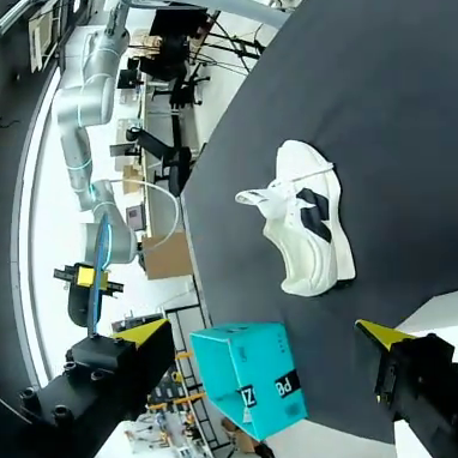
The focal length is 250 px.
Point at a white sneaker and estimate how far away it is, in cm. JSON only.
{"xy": [299, 202], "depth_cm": 41.3}
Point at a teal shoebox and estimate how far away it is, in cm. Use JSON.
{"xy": [248, 375], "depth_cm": 51.3}
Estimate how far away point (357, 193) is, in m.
0.40
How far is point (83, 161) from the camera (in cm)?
58.2
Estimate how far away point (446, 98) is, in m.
0.24
